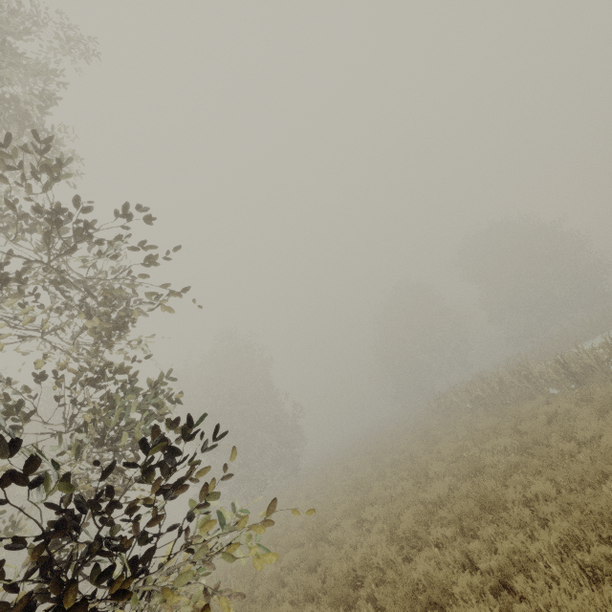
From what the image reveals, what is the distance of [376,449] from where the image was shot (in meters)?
24.2

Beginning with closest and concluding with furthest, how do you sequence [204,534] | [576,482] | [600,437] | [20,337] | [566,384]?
[204,534] → [20,337] → [576,482] → [600,437] → [566,384]

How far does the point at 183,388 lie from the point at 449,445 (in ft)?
98.1

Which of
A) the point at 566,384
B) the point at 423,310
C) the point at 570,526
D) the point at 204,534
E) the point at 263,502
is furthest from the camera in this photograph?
the point at 423,310

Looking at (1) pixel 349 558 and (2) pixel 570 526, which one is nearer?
(2) pixel 570 526

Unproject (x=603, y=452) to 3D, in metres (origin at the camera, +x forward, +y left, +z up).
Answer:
(6.43, -6.26, -3.08)

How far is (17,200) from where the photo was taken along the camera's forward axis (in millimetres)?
3572

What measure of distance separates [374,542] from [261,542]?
755cm

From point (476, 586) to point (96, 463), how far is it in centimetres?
620

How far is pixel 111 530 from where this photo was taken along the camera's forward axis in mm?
2207

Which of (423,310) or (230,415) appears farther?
(423,310)

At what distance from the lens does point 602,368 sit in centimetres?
1229

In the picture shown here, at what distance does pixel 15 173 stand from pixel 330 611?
1226 cm

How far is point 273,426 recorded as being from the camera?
3006cm

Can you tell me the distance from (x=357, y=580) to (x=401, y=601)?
347 centimetres

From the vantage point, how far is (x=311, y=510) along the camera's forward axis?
303 cm

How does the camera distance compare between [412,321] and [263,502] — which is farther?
[412,321]

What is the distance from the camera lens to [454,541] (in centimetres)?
615
